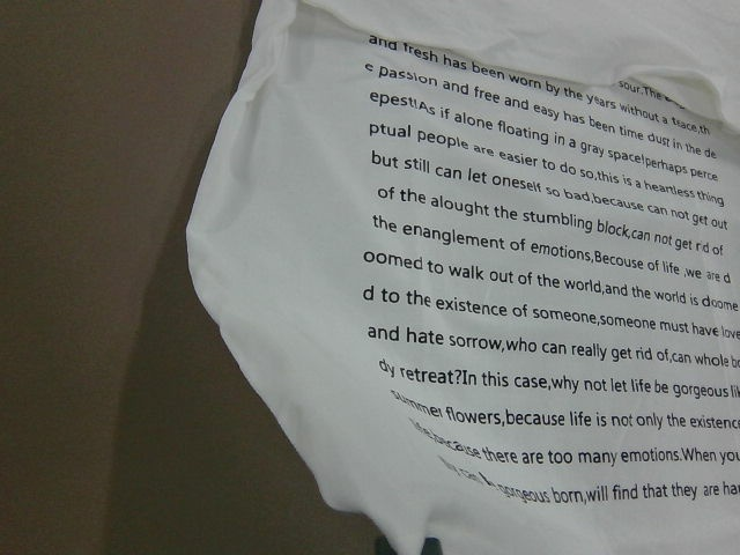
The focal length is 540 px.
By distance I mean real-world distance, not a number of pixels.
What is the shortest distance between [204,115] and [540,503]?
0.965ft

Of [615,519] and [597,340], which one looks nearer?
[615,519]

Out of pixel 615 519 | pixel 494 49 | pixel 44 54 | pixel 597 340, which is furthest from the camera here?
pixel 494 49

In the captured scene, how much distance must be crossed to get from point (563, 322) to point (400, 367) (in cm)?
12.5

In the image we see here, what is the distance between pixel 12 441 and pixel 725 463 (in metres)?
0.436

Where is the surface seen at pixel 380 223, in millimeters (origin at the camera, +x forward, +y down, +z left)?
(324, -34, -6)

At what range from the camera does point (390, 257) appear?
318 mm

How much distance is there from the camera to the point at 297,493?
0.273 metres

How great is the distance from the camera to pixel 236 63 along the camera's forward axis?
0.323 metres

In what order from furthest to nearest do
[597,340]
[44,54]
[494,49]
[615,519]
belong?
[494,49], [597,340], [615,519], [44,54]

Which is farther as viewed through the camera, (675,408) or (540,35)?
(540,35)

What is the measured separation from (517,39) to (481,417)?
0.925 ft

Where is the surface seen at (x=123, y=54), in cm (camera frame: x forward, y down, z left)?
(30.0, -12.6, 13.8)

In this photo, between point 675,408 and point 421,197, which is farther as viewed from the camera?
point 675,408

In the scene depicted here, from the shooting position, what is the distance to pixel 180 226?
0.943ft

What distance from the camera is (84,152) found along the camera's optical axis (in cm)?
28.0

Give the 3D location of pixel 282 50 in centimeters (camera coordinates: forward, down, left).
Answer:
(33.2, -14.2, 5.4)

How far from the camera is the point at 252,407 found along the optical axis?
0.907 feet

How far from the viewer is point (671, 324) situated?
0.393 metres

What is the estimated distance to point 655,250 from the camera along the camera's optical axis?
406mm

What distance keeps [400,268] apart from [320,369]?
3.34 inches

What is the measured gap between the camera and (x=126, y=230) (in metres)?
0.277
